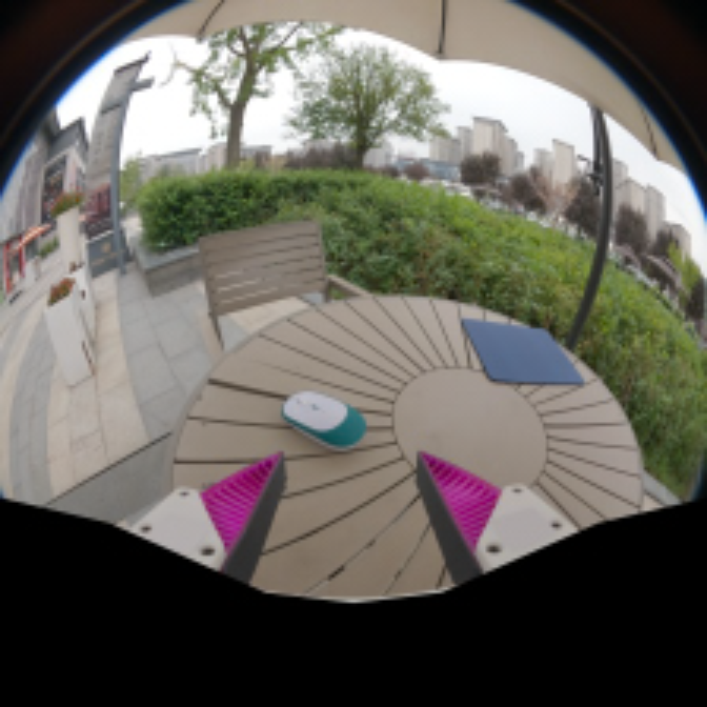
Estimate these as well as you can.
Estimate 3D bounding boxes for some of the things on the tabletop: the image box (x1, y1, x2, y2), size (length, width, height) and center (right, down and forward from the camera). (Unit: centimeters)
white and teal mouse: [281, 391, 366, 451]; [9.6, 5.0, 3.2]; [-3.6, 7.9, 30.9] cm

